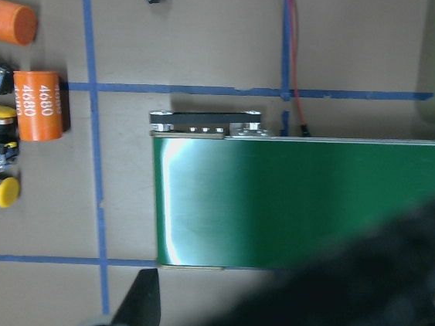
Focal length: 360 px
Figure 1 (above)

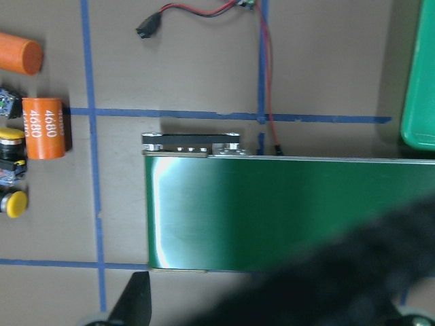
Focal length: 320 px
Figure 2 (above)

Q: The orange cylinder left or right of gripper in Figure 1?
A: left
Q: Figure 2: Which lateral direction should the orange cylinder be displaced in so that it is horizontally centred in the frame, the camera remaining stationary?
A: right
